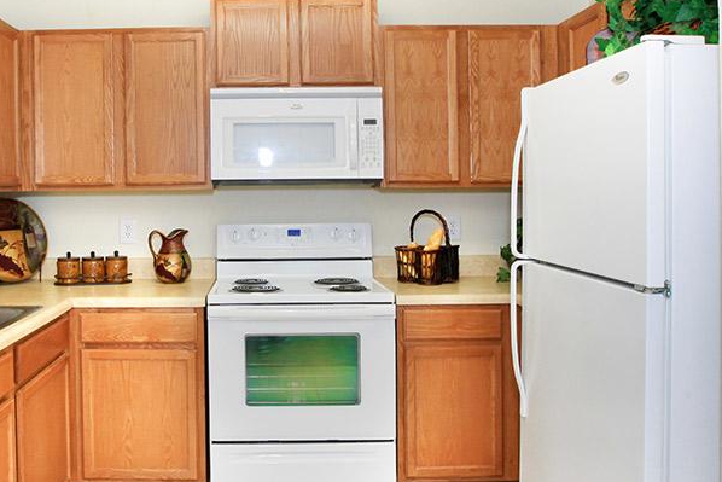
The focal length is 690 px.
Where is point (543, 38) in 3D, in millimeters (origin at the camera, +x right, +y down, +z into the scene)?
(807, -922, 3276)

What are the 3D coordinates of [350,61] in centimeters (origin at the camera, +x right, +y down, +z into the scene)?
(-6, -81, 312)

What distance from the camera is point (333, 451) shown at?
281 cm

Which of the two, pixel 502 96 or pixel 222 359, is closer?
pixel 222 359

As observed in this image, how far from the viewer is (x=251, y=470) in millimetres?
2763

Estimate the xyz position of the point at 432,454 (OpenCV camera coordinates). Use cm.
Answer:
(28, 89, 295)

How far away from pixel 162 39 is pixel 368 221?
1325 millimetres

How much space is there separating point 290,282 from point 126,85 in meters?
1.19

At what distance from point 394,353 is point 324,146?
95 centimetres

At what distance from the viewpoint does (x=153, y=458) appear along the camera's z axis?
277 centimetres

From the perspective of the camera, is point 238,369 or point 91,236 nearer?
point 238,369

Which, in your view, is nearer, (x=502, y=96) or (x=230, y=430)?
(x=230, y=430)

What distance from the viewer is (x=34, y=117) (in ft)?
9.79

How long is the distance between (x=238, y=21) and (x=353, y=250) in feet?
3.98

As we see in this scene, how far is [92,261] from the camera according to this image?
3.14m

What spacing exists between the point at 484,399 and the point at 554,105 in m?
1.41

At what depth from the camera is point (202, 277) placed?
11.1ft

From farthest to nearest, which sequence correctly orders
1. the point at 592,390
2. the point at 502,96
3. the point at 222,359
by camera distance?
the point at 502,96
the point at 222,359
the point at 592,390

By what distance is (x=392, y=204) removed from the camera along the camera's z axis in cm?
353

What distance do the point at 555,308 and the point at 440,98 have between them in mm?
1471

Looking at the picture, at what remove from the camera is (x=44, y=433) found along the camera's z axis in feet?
7.82

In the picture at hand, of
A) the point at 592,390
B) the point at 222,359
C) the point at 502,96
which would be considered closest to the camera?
the point at 592,390

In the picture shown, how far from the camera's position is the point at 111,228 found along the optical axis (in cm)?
336
